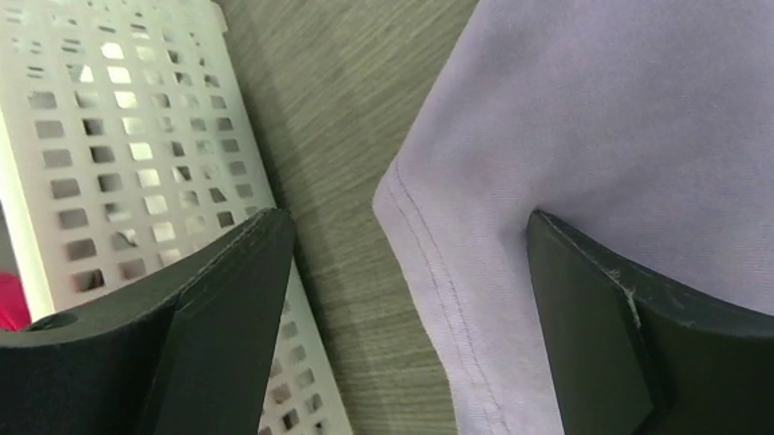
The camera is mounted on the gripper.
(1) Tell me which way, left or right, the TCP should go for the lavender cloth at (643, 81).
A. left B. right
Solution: B.
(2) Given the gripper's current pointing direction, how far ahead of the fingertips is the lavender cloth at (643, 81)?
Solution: 0.3 in
